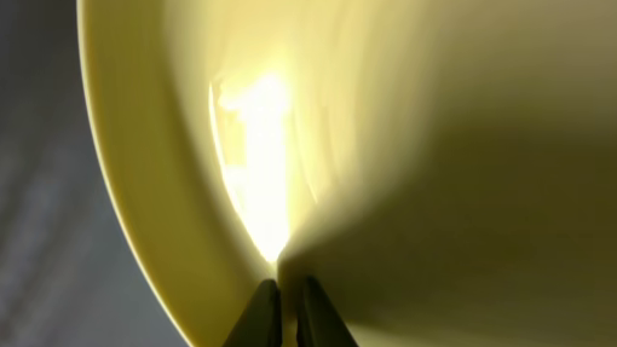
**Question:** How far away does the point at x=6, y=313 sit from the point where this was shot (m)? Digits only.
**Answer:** 0.138

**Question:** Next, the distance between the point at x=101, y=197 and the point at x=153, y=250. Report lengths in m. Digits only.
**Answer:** 0.021

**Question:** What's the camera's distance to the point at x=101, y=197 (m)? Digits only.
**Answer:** 0.106

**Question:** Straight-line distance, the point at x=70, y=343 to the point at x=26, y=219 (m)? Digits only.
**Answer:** 0.050

